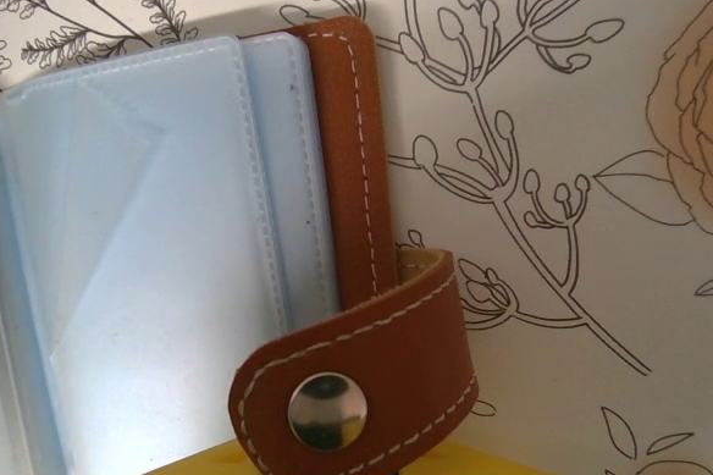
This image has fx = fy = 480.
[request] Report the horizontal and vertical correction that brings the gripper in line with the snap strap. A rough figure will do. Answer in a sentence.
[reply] Getting the TCP in line with the snap strap takes 0.00 meters to the right and 0.03 meters up.
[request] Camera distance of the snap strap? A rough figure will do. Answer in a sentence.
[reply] The picture puts the snap strap at a depth of 0.06 meters.
